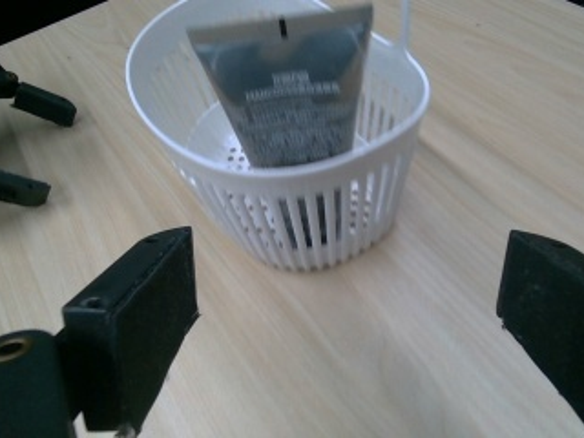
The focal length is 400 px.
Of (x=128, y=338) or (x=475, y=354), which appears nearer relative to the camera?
(x=128, y=338)

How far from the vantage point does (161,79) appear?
22.9 cm

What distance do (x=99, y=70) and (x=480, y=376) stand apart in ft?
1.31

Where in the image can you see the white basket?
(351, 194)

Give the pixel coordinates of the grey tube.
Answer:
(292, 86)

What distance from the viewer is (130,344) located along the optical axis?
0.07m

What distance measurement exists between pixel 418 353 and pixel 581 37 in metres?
0.31

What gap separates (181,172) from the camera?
0.19m

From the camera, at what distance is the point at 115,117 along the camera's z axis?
1.114 feet

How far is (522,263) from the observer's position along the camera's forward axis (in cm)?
8.6

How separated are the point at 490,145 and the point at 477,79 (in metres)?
0.07

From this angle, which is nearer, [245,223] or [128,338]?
[128,338]

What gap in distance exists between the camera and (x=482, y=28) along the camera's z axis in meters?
0.35

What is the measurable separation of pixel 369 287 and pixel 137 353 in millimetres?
175

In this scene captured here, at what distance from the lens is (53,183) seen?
12.07 inches

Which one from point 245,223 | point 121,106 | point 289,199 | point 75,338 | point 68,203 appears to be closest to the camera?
point 75,338

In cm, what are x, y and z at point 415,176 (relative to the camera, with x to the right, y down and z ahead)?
(8.5, -2.9, 26.9)

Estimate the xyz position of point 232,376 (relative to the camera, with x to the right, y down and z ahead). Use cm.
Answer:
(-3.1, 8.4, 21.3)

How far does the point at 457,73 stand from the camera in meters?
0.32
